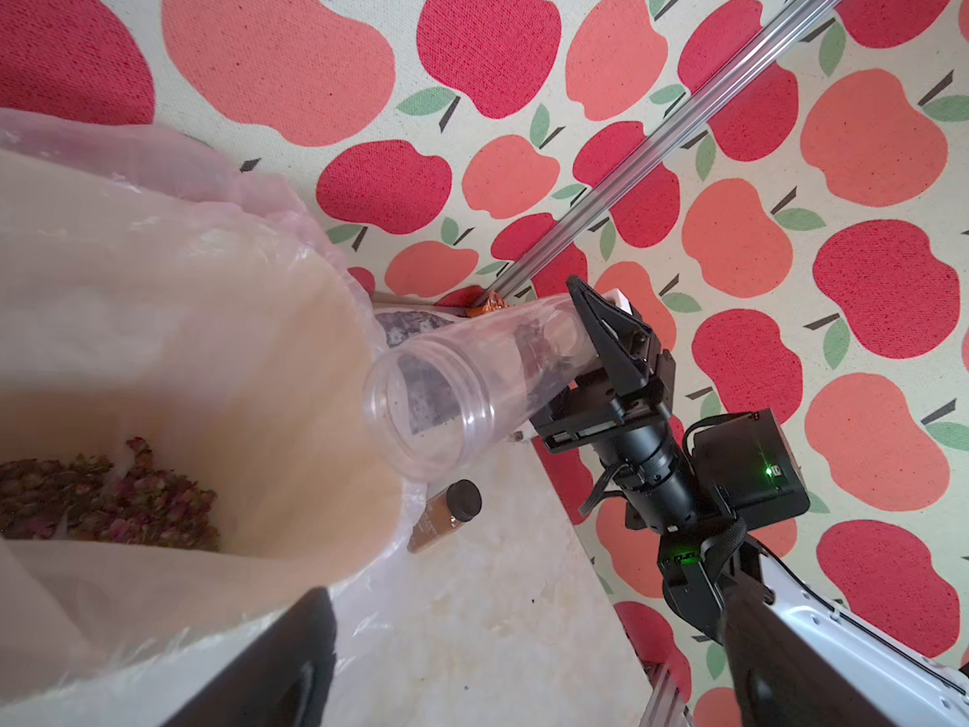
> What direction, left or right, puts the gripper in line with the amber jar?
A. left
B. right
A
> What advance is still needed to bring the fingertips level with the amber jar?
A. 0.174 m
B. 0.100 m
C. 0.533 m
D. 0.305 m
D
